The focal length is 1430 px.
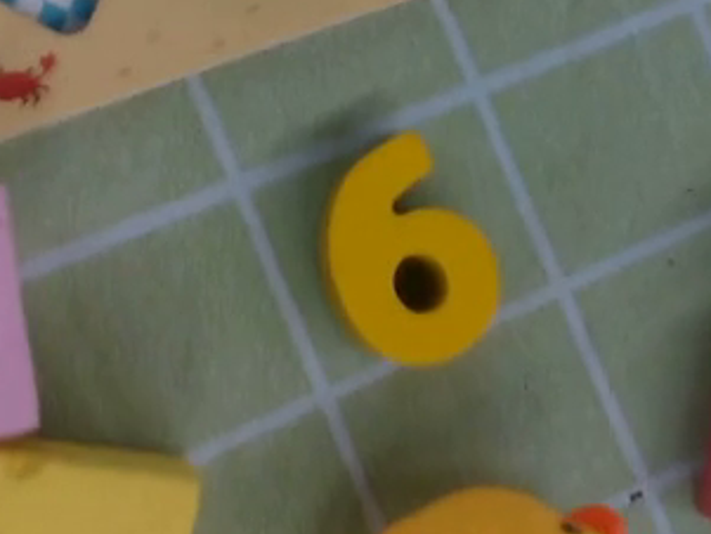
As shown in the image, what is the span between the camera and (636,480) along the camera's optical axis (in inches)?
11.09

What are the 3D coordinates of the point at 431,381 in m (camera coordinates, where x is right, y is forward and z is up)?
(0.014, 0.277, -0.022)

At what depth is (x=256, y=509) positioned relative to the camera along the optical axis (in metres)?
0.268

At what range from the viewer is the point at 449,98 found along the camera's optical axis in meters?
0.281

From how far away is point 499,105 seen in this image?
0.286m

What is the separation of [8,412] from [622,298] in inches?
4.80

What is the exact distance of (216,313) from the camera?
0.270m

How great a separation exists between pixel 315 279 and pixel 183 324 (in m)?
0.026

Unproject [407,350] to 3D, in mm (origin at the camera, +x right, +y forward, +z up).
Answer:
(9, 262, -15)

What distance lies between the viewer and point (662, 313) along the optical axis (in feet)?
0.942

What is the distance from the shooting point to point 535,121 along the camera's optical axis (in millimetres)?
287

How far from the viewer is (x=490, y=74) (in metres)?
0.285

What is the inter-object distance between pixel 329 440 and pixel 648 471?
2.51 inches

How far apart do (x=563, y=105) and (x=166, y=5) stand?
81 mm

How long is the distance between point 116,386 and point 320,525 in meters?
0.045

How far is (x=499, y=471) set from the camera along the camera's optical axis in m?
0.276

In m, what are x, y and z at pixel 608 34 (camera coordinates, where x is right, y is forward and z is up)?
(0.052, 0.292, 0.048)

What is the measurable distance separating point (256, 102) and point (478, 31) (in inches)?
1.87
